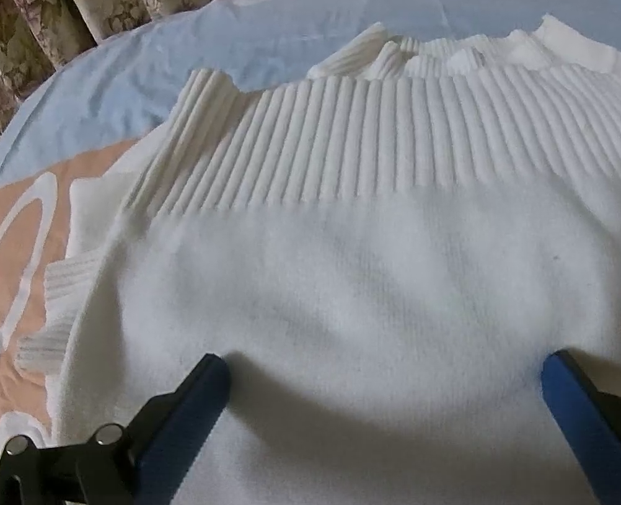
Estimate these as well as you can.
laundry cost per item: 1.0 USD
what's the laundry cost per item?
1.0 USD
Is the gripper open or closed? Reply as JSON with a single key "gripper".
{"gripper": "open"}
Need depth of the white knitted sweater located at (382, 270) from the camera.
about 0.124 meters
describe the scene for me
A white knitted garment with a wide ribbed edge is laid out on top of light blue and orange-and-white fabric, with more white knit showing behind it. Two dark gripper fingers with blue pads reach in from the bottom of the view. Some floral-patterned fabric is visible in the top left corner.
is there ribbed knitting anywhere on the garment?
Yes, there is.
